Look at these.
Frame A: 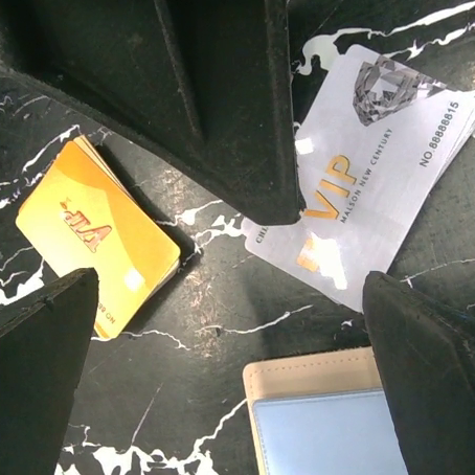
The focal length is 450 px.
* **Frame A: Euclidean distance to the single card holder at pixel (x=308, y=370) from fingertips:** 5.6 cm.
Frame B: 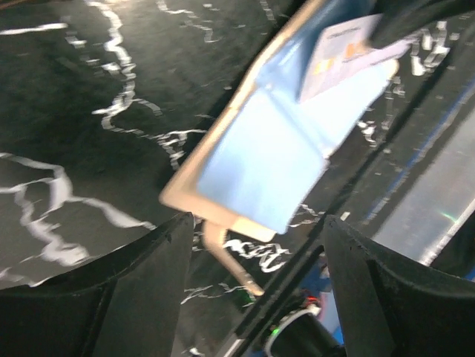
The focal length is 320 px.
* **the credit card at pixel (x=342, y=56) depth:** 16.9 cm.
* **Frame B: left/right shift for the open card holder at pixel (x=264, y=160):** 0.4 cm right.
